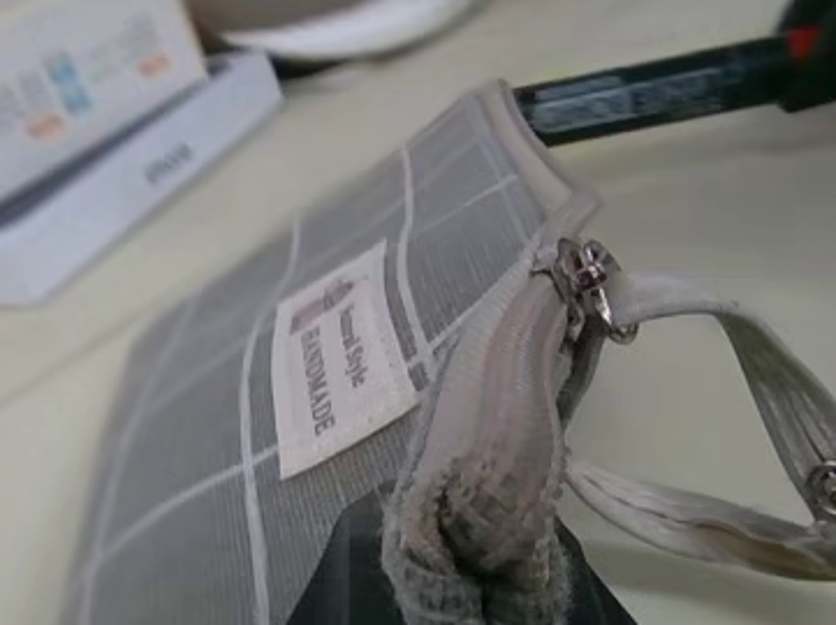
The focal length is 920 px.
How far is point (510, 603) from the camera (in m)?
0.065
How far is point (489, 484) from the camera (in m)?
0.066
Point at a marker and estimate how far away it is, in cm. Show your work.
Pixel: (728, 79)
Edge pixels: (665, 62), (678, 120)
Span in pixels = √((678 − 665)² + (120 − 62)²) = 59 px
True span ≈ 1.5 cm
Distance from the camera = focal length × true span / span in pixels = 920 × 1.5 / 59 = 23.4 cm
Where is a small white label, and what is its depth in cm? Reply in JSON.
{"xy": [341, 383], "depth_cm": 14.8}
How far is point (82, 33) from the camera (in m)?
0.364
